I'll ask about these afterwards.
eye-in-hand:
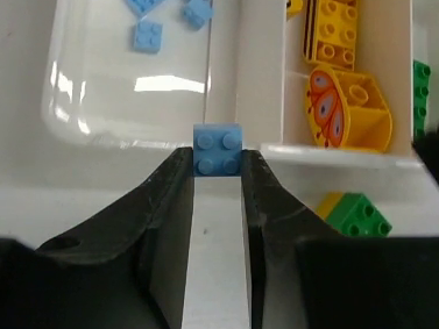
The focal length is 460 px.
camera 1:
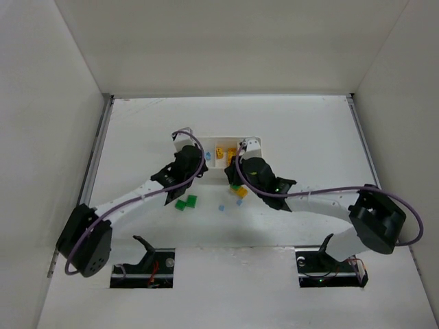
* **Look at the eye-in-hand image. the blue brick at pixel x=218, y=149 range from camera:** 0.15 m
